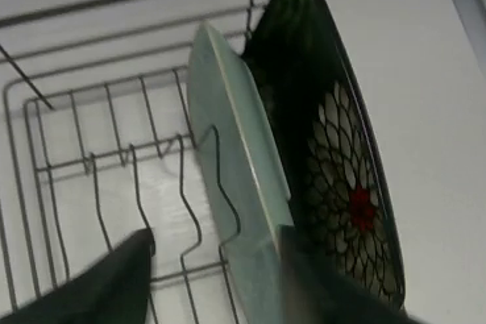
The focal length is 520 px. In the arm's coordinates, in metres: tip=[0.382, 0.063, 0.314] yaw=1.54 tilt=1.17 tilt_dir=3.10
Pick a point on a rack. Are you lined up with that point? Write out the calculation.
Rack: pixel (8, 129)
Where the gripper would land, going straight down: (224, 296)
Gap right in the picture ≈ -0.184 m
Gap up in the picture ≈ 0.139 m
Picture right, in the arm's axes = (cos(yaw), sin(yaw)) = (cos(1.54), sin(1.54)) = (0.031, 1.000)
Picture up, in the arm's axes = (-sin(yaw), cos(yaw)) = (-1.000, 0.031)
Move = gap right · picture right + gap up · picture up = -0.184 · (0.031, 1.000) + 0.139 · (-1.000, 0.031) = (-0.145, -0.180) m
Target = tip + move = (0.382, 0.063) + (-0.145, -0.180) = (0.237, -0.117) m
Distance to move = √((-0.145)² + (-0.180)²) = 0.231 m
Lined up (within 0.02 m)? 0.231 ≥ 0.02, so no
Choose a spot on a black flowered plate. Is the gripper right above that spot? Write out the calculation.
Black flowered plate: pixel (344, 175)
Where the gripper would land, going straight down: (224, 296)
Gap right in the picture ≈ 0.066 m
Gap up in the picture ≈ 0.054 m
Picture right, in the arm's axes = (cos(yaw), sin(yaw)) = (cos(1.54), sin(1.54)) = (0.031, 1.000)
Picture up, in the arm's axes = (-sin(yaw), cos(yaw)) = (-1.000, 0.031)
Move = gap right · picture right + gap up · picture up = 0.066 · (0.031, 1.000) + 0.054 · (-1.000, 0.031) = (-0.052, 0.068) m
Target = tip + move = (0.382, 0.063) + (-0.052, 0.068) = (0.330, 0.131) m
Distance to move = √((-0.052)² + 0.068²) = 0.086 m
Lined up (within 0.02 m)? 0.086 ≥ 0.02, so no
